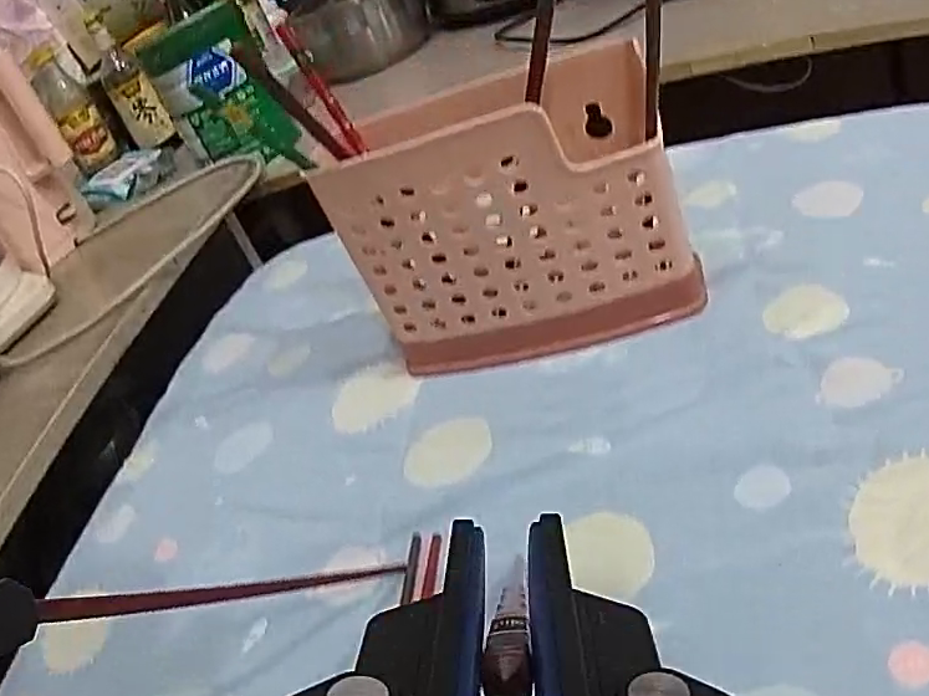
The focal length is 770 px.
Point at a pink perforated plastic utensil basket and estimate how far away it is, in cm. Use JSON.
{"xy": [506, 230], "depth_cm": 39.7}
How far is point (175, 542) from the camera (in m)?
0.427
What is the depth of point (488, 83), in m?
0.408
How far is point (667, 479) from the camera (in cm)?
33.9
